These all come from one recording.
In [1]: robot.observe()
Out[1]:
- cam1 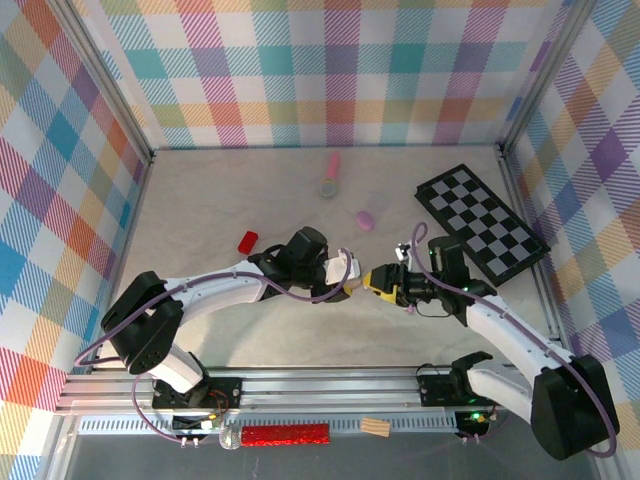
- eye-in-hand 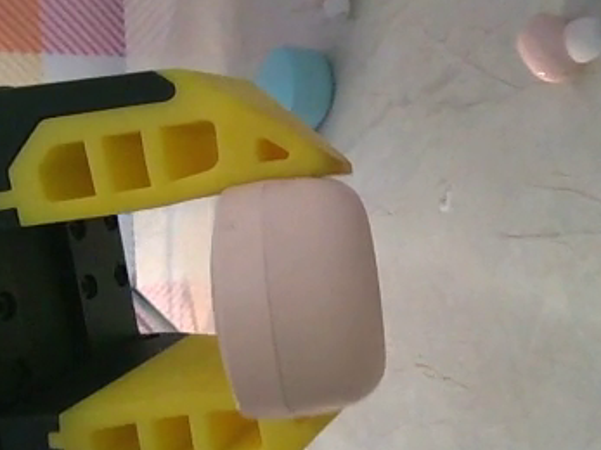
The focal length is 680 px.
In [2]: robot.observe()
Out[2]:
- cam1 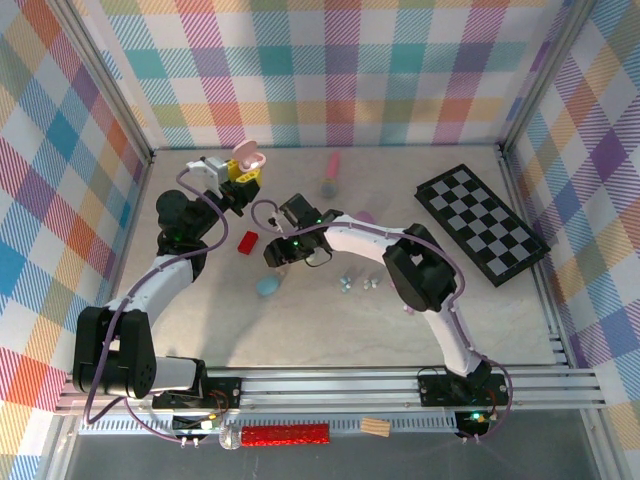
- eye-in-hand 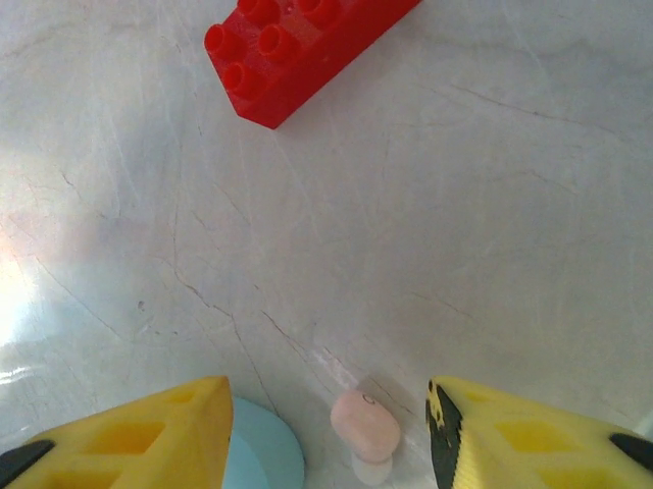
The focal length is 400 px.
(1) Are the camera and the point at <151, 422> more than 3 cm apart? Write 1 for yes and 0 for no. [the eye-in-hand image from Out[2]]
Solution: 1
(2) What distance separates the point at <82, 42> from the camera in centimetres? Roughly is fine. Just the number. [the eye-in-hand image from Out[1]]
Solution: 73
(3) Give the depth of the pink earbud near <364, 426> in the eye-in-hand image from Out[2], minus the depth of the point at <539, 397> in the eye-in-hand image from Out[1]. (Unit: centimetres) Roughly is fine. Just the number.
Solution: -11
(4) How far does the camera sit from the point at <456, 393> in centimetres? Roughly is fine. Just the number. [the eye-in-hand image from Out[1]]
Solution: 27
